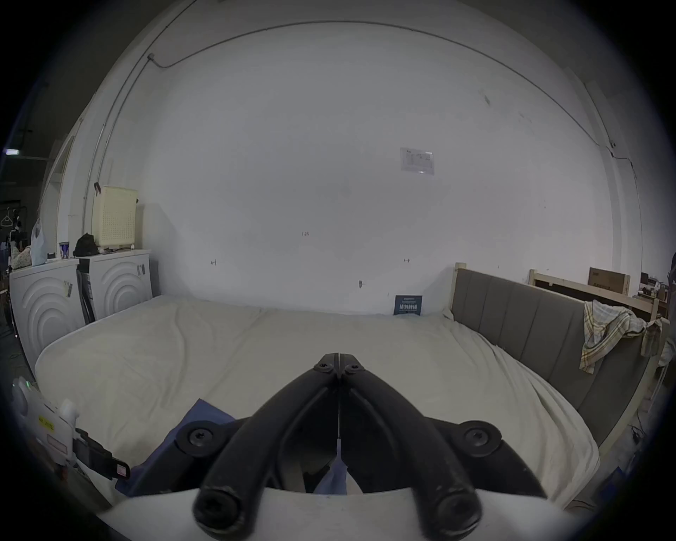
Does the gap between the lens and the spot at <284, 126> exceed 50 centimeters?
Yes.

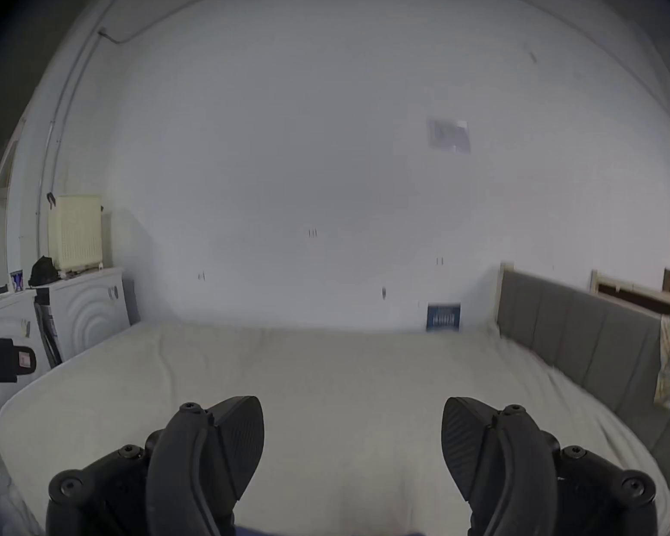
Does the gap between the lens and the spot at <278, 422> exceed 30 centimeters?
Yes.

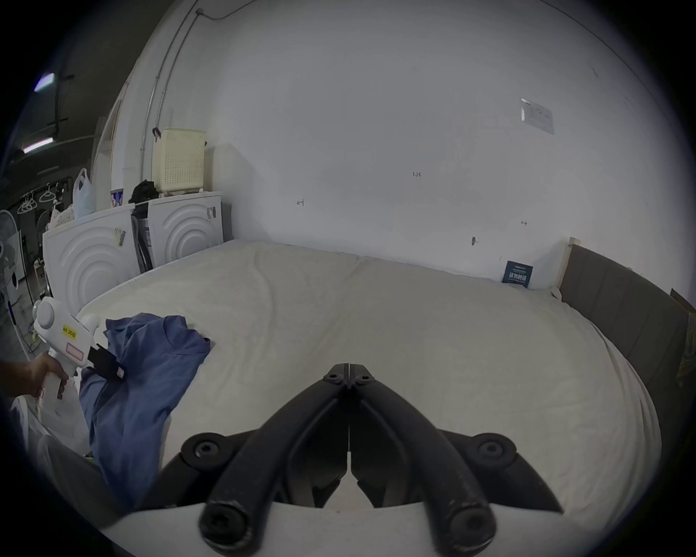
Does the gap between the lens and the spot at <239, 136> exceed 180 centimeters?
No.

